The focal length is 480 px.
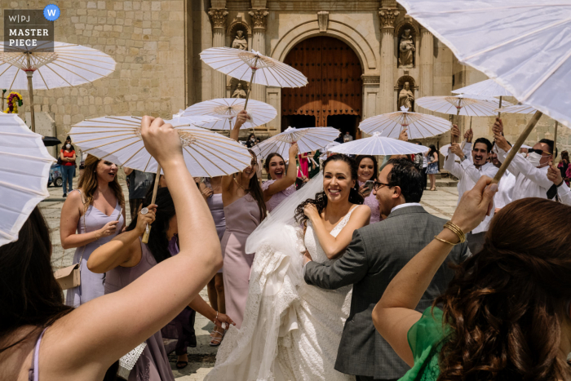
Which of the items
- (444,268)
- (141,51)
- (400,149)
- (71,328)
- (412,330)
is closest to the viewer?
(71,328)

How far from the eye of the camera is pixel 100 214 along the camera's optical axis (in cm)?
400

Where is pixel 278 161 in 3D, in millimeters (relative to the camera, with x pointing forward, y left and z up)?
(6059, 87, 370)

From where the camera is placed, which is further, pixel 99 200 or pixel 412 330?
pixel 99 200

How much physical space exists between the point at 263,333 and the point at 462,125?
15587 millimetres

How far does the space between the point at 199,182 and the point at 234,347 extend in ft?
9.63

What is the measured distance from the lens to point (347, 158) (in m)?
3.90

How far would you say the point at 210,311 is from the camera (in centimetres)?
322

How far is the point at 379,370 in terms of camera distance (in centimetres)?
272

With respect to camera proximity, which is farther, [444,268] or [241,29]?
[241,29]

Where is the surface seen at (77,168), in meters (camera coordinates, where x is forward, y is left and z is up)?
(17.98, 7.79, 0.82)

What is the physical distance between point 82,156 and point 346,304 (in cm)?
1371

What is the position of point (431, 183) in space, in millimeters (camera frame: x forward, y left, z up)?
(15992, -4841, 244)

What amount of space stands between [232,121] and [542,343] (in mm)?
6837

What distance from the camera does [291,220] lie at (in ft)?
12.5

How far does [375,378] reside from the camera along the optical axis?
2.74m

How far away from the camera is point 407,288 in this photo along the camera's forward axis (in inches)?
60.3

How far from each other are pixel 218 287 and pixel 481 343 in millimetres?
4300

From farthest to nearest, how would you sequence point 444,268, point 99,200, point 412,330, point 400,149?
point 400,149, point 99,200, point 444,268, point 412,330

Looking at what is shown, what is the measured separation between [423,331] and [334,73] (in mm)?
17440

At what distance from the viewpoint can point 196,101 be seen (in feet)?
57.4

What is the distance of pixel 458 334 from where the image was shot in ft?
3.91

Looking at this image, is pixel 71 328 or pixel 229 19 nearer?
pixel 71 328
